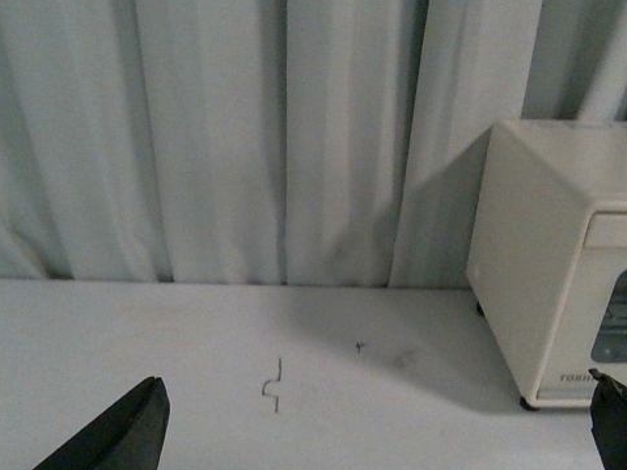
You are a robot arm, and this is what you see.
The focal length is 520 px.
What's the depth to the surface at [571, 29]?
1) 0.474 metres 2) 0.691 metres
1
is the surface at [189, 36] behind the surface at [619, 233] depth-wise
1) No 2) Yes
2
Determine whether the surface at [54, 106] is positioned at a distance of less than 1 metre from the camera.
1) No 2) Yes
2
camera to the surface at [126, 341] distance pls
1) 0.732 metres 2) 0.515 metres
2
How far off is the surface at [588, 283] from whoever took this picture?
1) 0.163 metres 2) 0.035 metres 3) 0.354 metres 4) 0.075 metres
3
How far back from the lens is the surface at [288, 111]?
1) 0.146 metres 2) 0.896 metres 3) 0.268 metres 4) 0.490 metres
4
